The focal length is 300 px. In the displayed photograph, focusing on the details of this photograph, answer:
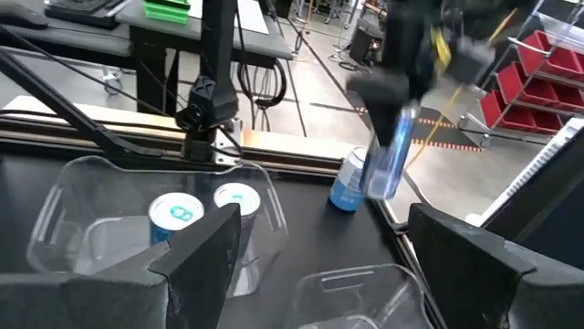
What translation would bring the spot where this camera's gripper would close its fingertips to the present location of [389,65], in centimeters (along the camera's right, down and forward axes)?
(9.2, -13.0, 21.9)

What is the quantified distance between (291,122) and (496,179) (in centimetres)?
214.2

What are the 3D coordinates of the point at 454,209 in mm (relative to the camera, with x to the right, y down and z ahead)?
(1245, 343, 2323)

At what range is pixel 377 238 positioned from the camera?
0.566m

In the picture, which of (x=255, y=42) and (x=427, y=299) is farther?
(x=255, y=42)

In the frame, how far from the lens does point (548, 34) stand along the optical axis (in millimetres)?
3021

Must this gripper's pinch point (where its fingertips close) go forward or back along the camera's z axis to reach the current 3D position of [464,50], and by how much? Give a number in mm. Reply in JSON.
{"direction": "forward", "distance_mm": 187}

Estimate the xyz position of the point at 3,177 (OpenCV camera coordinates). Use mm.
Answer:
(-437, 17, 439)

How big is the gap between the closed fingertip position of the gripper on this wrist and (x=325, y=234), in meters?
0.442

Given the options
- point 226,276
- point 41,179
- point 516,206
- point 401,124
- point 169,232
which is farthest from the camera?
point 516,206

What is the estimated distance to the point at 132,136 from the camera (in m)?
0.565

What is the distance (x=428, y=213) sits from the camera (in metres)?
0.094

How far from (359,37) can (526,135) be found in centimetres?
276.0

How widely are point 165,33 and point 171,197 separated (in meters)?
0.603

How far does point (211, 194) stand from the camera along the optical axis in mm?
478

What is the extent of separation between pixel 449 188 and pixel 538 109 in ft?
6.238

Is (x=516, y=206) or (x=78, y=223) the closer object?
(x=78, y=223)

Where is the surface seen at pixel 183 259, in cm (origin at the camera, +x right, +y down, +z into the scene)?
(-2.5, 2.1, 6.6)

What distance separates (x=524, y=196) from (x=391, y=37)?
165.0cm

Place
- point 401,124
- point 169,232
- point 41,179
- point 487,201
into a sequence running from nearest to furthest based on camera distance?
point 169,232, point 401,124, point 41,179, point 487,201

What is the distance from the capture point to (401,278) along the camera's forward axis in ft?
1.254

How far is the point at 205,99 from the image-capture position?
478mm

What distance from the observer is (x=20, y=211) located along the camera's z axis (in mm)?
405

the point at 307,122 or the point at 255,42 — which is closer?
the point at 255,42

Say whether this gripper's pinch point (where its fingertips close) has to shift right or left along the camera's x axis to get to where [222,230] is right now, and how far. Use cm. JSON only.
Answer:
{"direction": "left", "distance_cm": 3.2}

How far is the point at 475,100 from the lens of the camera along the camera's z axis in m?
3.889

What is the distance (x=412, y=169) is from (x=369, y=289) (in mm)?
2451
